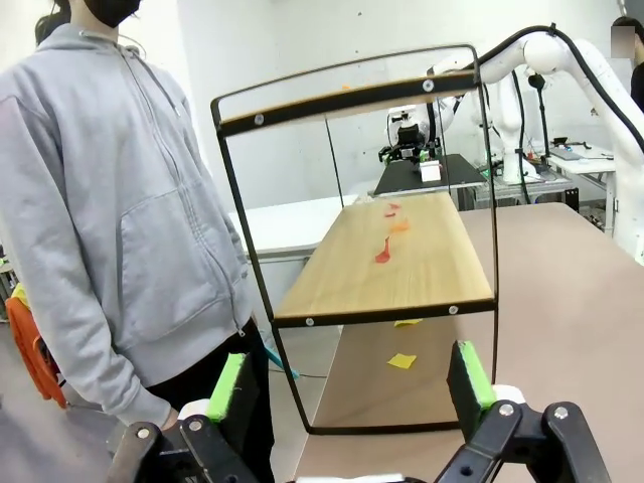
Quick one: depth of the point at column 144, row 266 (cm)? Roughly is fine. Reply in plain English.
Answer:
From the viewpoint of this photo, the point at column 144, row 266 is 47 cm away.
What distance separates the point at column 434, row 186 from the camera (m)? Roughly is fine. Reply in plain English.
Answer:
Looking through the camera, the point at column 434, row 186 is about 1.79 m away.
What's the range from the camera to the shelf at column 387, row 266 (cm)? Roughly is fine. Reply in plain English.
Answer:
The depth of the shelf at column 387, row 266 is 39 cm.
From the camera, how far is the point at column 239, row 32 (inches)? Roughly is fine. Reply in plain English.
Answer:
From the viewpoint of this photo, the point at column 239, row 32 is 93 in away.
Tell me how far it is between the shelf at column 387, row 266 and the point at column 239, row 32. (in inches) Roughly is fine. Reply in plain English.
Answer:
The shelf at column 387, row 266 and the point at column 239, row 32 are 104 in apart.
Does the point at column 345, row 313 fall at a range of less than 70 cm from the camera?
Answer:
Yes
